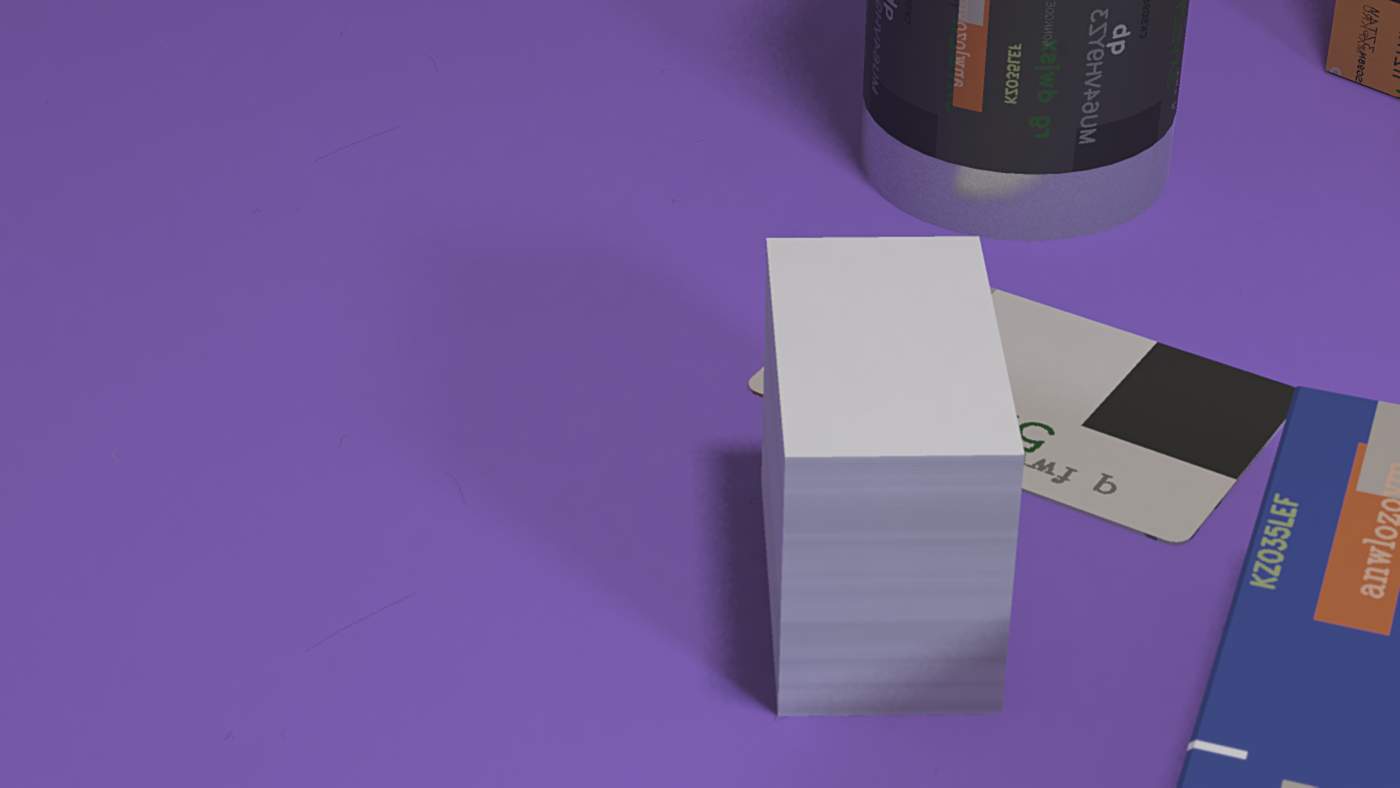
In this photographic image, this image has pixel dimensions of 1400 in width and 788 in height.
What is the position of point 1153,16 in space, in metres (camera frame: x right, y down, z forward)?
(0.085, -0.071, 0.510)

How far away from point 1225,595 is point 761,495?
79mm

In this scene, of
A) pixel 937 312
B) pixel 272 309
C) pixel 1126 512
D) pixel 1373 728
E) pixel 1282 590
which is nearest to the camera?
pixel 1373 728

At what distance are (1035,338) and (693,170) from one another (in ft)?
0.293

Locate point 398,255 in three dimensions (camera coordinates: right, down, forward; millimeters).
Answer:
(-58, -27, 523)

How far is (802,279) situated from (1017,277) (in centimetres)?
10.3

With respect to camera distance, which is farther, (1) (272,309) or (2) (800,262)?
(1) (272,309)

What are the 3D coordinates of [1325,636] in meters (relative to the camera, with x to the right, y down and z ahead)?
(0.085, 0.033, 0.368)

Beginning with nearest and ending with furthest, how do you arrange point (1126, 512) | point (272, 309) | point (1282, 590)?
point (1282, 590) < point (1126, 512) < point (272, 309)

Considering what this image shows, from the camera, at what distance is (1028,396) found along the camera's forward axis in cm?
48.3

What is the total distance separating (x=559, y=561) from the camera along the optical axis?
0.444 meters

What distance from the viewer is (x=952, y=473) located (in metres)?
0.388

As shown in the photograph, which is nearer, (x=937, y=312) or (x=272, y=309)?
(x=937, y=312)

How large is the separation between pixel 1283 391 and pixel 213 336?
0.641 feet

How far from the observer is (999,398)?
0.398 meters

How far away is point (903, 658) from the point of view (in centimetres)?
40.7

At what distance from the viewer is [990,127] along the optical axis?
0.515 m

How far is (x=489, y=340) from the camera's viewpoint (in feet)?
1.636

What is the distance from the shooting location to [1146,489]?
18.11 inches

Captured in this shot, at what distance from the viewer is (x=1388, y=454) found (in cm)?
40.3

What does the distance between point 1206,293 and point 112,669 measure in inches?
8.57

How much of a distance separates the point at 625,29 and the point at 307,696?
230mm

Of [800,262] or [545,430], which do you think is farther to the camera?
[545,430]
